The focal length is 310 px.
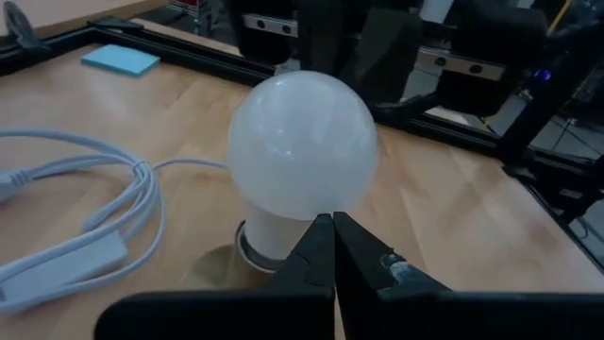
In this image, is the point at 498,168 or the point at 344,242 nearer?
the point at 344,242

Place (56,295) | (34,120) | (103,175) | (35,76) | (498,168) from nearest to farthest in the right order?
(56,295), (103,175), (34,120), (35,76), (498,168)

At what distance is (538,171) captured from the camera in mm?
553

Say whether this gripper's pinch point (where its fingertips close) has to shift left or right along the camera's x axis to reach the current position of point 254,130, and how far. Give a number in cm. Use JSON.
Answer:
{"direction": "left", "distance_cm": 2.9}

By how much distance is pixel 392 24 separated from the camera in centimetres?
16.1

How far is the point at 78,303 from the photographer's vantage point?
181 millimetres

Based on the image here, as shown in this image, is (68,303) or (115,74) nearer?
(68,303)

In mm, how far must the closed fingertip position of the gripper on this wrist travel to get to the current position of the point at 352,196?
19

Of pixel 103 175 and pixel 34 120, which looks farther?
pixel 34 120

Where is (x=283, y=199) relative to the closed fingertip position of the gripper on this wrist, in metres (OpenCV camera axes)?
(-0.018, -0.009, 0.006)

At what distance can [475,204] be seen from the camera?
15.82 inches

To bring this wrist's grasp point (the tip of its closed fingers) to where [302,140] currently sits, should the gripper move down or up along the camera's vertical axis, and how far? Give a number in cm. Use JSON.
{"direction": "up", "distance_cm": 3.1}

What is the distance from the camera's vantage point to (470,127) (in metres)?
0.583

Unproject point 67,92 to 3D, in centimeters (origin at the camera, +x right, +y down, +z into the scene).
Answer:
(-27.1, -9.2, 34.6)

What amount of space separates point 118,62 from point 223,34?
316.7cm

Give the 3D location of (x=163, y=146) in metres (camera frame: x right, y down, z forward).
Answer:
(-0.146, -0.027, 0.317)

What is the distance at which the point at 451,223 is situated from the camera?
1.159ft

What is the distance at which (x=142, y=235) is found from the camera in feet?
0.745

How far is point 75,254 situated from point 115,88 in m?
0.270

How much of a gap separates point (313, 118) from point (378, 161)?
325mm

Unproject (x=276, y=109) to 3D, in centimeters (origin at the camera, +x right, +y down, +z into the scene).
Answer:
(-1.0, -2.3, 11.3)

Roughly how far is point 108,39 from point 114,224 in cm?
40.0

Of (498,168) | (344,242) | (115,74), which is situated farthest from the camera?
(498,168)

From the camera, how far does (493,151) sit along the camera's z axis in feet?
1.797

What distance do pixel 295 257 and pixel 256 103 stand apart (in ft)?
0.223

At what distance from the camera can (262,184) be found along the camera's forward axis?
0.115 m
